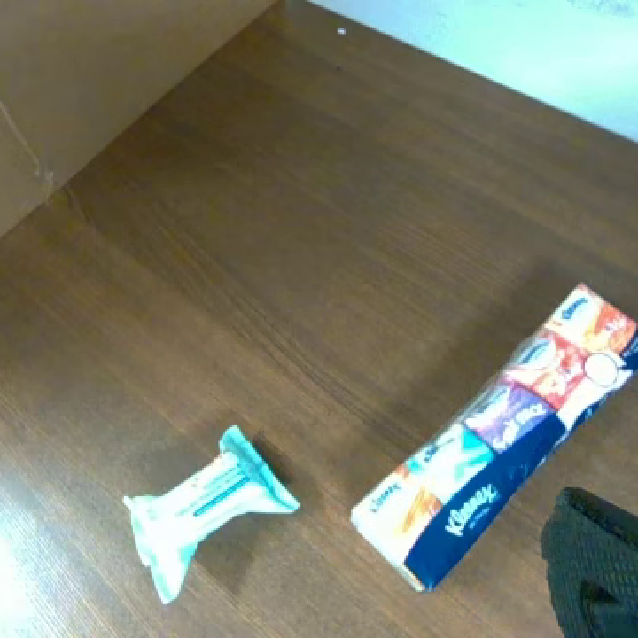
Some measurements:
<question>How far left or right should I steer the arm to line up with the small white-teal wipes packet? A rough figure will do. Write numbers in words.</question>
<answer>five centimetres to the left</answer>
<question>If the gripper moves 60 centimetres in the direction it points, is it still short of the small white-teal wipes packet, or not?</question>
<answer>no</answer>
